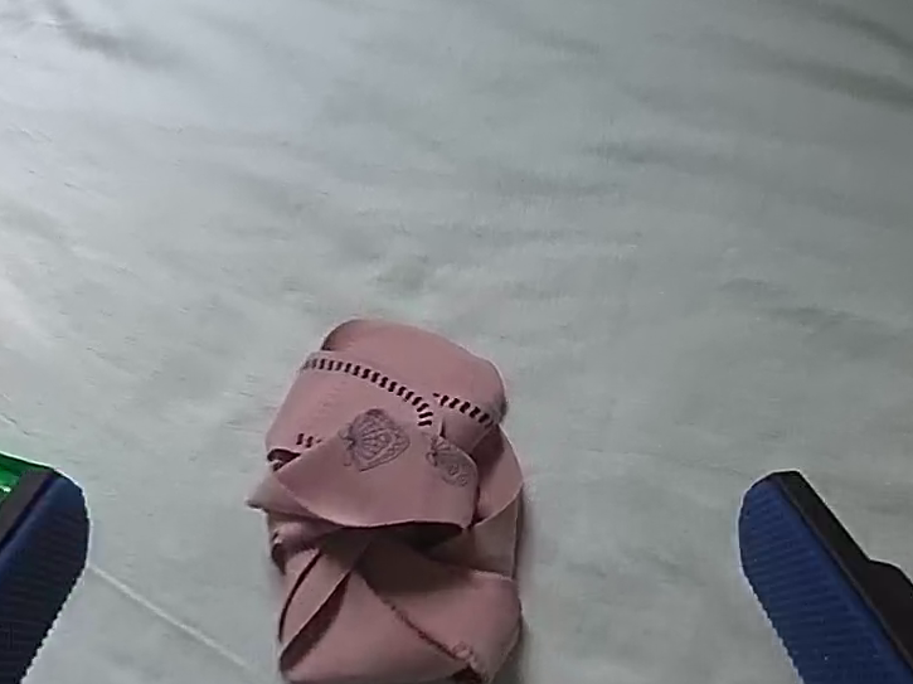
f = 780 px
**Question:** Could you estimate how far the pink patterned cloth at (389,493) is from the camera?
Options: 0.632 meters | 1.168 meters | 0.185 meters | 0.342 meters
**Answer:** 0.185 meters

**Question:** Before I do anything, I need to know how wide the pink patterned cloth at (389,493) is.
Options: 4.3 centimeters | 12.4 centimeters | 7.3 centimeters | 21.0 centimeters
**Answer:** 7.3 centimeters

